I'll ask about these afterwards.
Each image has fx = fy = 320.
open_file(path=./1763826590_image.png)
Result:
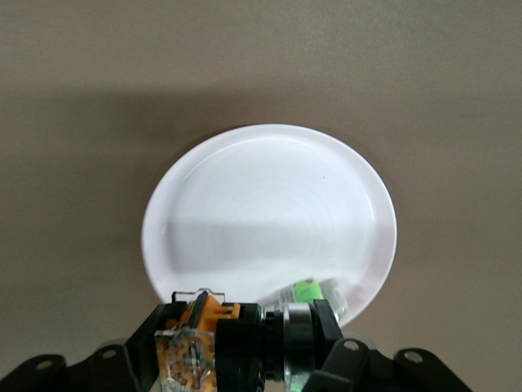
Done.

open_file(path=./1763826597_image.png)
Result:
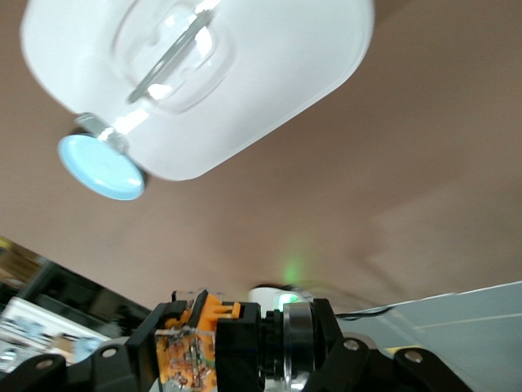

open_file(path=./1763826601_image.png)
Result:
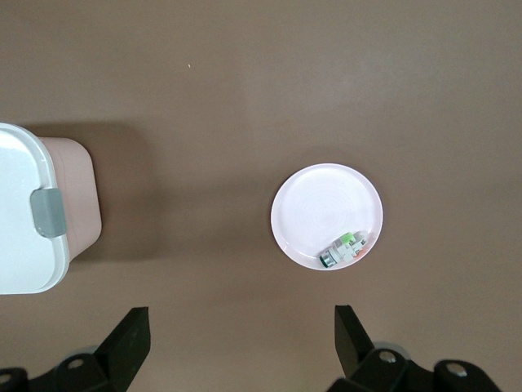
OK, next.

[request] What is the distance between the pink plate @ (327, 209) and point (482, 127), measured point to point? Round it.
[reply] About 27 centimeters.
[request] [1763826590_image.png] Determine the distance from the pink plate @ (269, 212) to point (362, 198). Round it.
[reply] About 7 centimeters.
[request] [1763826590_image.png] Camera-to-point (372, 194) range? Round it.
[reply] About 23 centimeters.
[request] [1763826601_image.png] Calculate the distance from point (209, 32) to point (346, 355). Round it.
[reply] About 51 centimeters.
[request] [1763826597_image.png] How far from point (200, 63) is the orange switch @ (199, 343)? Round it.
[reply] About 26 centimeters.
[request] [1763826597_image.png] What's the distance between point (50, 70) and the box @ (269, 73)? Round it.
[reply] About 25 centimeters.
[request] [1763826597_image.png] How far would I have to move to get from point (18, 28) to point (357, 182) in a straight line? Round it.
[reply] About 61 centimeters.
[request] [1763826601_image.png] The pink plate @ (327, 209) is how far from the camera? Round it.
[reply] About 54 centimeters.
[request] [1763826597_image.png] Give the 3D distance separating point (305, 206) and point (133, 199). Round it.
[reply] About 40 centimeters.
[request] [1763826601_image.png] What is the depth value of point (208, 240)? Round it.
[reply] About 57 centimeters.
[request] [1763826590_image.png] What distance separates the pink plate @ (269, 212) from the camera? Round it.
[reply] About 24 centimeters.
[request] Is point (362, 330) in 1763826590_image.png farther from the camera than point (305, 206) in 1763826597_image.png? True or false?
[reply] False.
